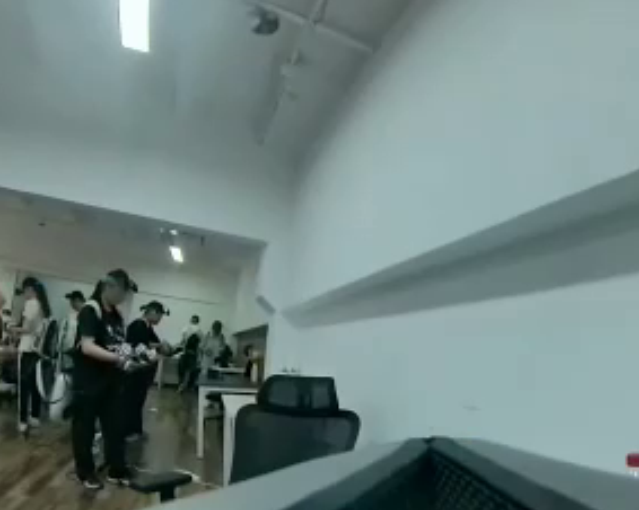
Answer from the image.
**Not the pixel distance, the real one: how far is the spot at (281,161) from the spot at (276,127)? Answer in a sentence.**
The distance is about 45 centimeters.

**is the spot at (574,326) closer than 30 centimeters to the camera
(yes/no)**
no

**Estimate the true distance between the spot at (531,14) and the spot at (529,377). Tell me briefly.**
Roughly 108 centimeters.

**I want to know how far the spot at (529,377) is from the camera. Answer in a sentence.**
The spot at (529,377) sits about 75 centimeters away.

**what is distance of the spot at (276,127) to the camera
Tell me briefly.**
Maybe 328 centimeters.

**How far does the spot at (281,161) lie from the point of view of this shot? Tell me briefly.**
366 centimeters from the camera.

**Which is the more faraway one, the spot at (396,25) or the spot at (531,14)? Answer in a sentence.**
The spot at (396,25) is further.

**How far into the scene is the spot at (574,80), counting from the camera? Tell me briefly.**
60 centimeters or so.

